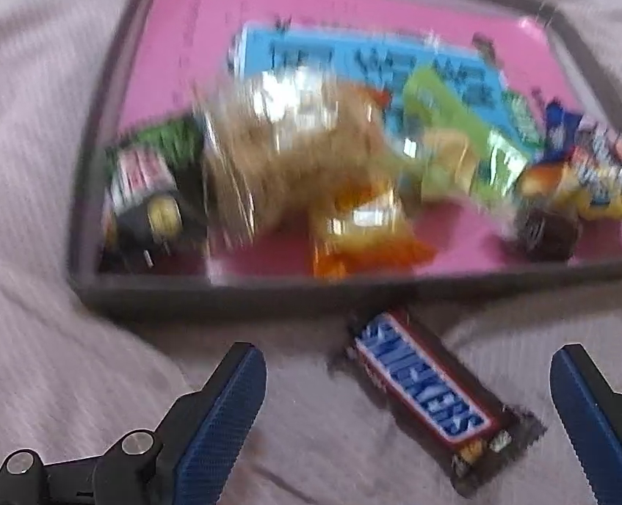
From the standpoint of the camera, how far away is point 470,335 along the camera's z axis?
0.178 m

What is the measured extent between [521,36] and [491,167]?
160mm

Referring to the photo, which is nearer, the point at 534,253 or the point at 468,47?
the point at 534,253

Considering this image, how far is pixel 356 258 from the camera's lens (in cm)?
16.4

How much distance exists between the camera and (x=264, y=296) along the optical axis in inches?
5.82

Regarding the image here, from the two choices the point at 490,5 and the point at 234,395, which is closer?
the point at 234,395

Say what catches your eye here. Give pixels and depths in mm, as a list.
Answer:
- dark-rimmed tray (246, 296): 146 mm

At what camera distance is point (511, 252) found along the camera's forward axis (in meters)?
0.201

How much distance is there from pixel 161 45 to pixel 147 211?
0.419 feet

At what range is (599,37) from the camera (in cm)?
30.5

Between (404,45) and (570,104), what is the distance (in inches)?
4.96

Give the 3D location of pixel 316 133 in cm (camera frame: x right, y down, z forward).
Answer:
(0.1, -3.9, 14.5)

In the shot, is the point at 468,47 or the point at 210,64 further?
the point at 468,47

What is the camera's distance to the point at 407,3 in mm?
280

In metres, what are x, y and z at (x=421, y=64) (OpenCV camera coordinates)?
(0.064, -0.115, 0.253)

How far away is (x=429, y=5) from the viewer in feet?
0.928

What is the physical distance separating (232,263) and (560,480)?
16.1 centimetres

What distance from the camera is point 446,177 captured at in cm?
17.7
